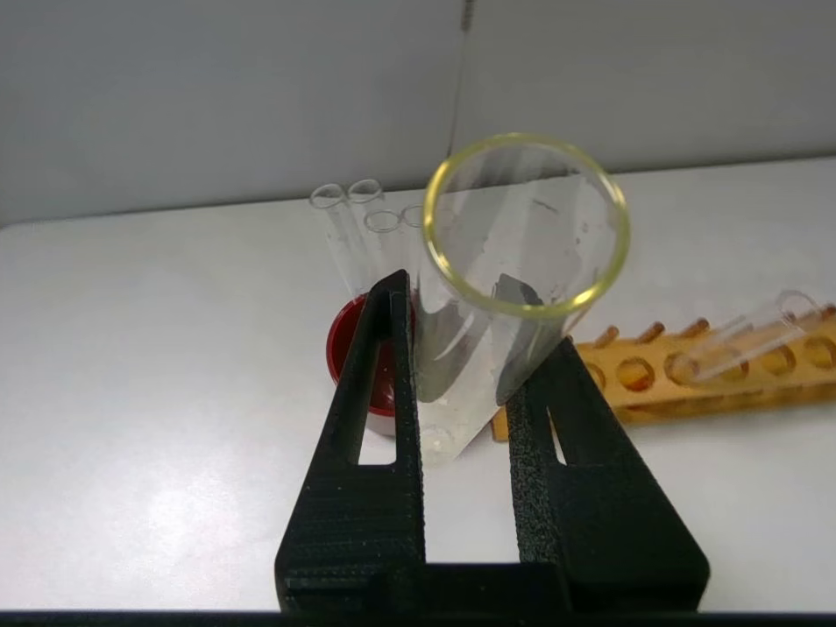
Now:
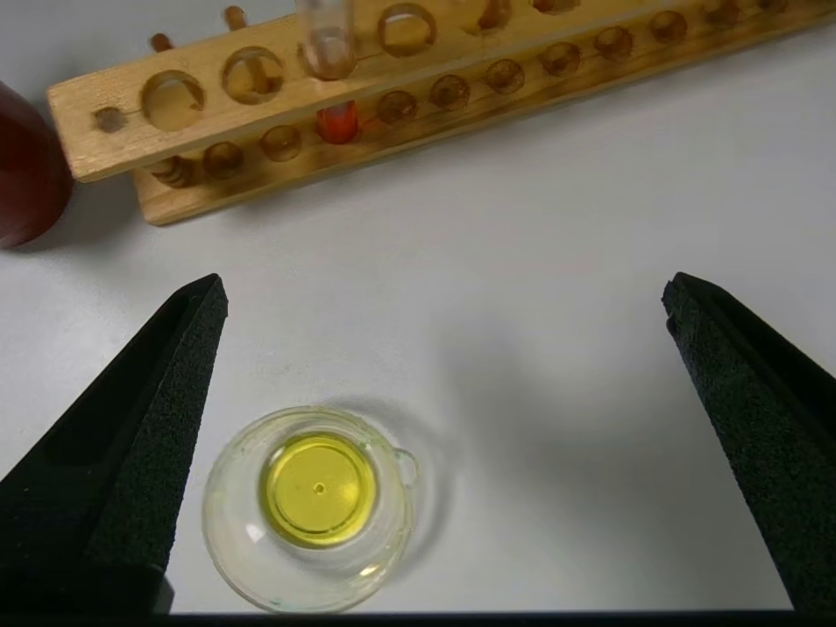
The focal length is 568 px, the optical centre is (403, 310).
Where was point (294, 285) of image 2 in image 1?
hidden
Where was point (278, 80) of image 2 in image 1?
[650, 379]
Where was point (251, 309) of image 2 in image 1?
hidden
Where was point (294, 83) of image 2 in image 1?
[660, 383]
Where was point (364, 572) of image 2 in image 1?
out of view
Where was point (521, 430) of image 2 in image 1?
out of view
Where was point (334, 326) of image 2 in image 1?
hidden
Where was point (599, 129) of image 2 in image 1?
[815, 430]
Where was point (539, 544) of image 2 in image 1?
out of view
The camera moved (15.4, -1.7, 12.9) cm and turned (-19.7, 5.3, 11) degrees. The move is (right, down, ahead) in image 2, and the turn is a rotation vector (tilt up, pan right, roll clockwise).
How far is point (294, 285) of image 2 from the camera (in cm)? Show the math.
In image 1: hidden, so can't triangulate
Estimated depth: about 28.5 cm
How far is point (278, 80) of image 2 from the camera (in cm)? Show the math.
In image 1: (650, 379)
Lens distortion: small
Without the rotation = (650, 379) rotated by (19.7, -5.3, -11) degrees = (586, 139)
Shift in x = 586 - 278 = 308 px
Pixels from centre = 586 - 403 = 183 px
Depth = (focal length * move right - pixels from centre * move ahead) / shift = (568 * 15.4 - 183 * 12.9) / 308 = (8747.2 - 2360.7) / 308 = 6386.5 / 308 = 20.7 cm
